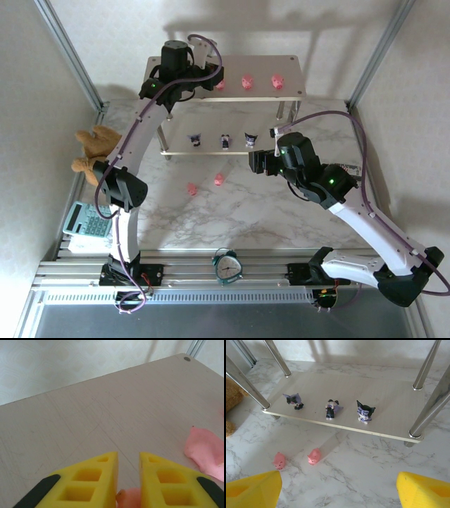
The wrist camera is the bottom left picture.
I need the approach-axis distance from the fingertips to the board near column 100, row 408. About 7.1 cm.
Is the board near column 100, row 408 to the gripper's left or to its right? Left.
